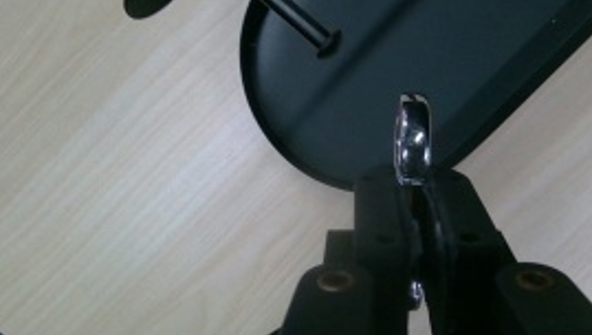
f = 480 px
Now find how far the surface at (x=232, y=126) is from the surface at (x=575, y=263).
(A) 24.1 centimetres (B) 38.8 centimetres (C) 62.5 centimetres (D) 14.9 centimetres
(A)

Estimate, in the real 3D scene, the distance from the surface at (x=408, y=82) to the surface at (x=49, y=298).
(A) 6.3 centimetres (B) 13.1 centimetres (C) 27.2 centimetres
(C)

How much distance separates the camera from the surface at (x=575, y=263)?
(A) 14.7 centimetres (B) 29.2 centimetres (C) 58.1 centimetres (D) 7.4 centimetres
(B)

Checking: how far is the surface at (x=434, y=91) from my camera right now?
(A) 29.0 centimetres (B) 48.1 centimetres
(A)

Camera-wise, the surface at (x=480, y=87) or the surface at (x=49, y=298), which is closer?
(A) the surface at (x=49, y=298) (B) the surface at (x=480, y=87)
(B)

